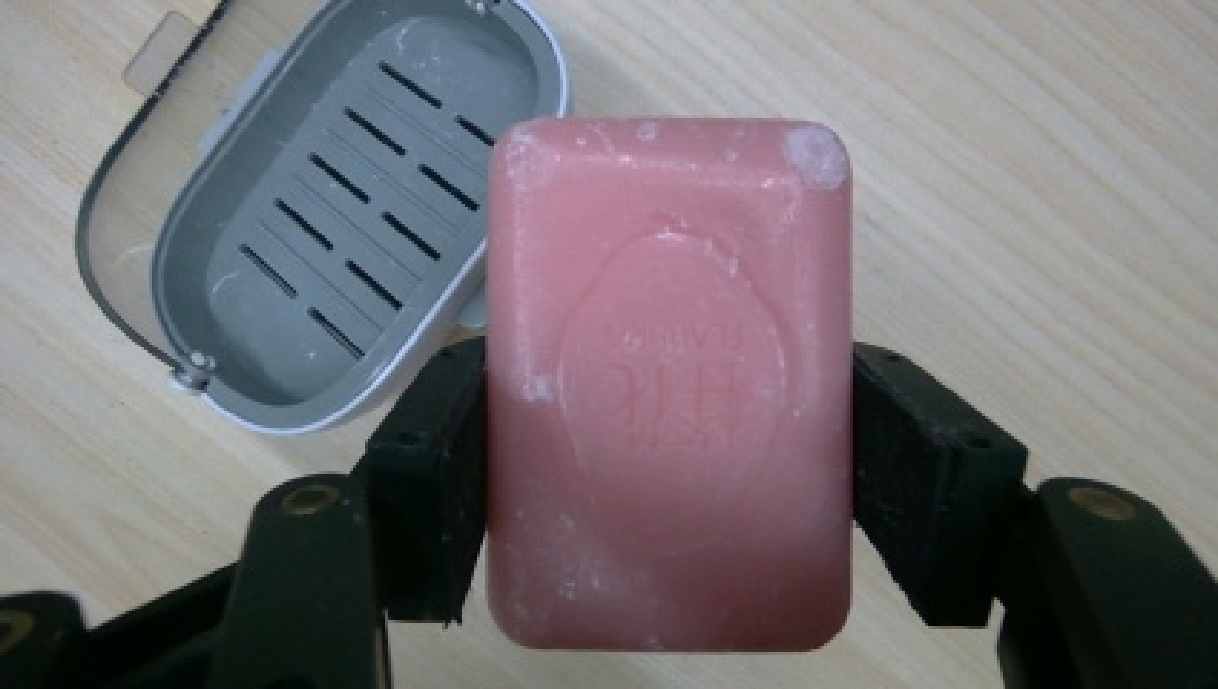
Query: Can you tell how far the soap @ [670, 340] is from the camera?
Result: Depth: 83 mm.
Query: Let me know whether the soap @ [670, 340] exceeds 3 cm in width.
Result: yes
